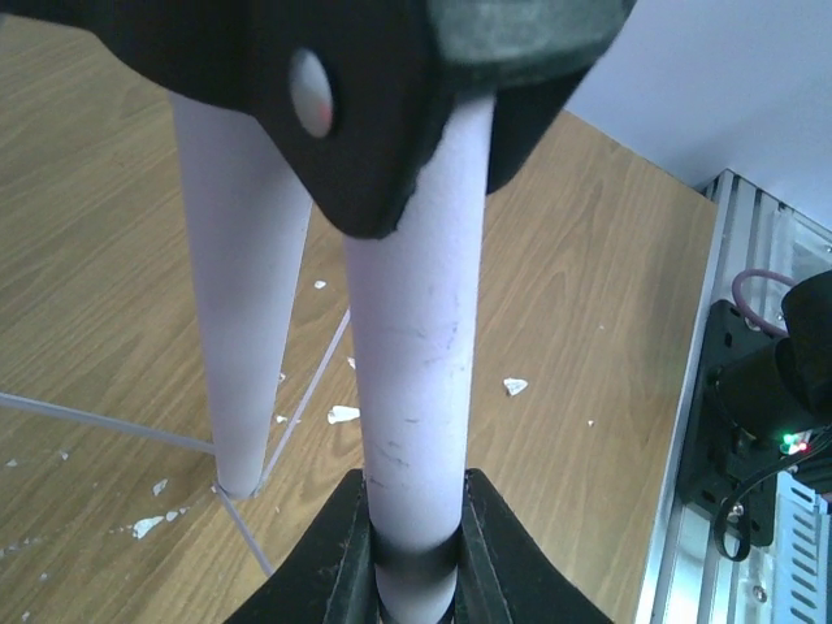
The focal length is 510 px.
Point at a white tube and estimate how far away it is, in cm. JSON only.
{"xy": [414, 280], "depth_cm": 5.1}
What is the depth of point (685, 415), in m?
0.383
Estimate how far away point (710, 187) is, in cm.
58.0
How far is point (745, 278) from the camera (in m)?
0.474
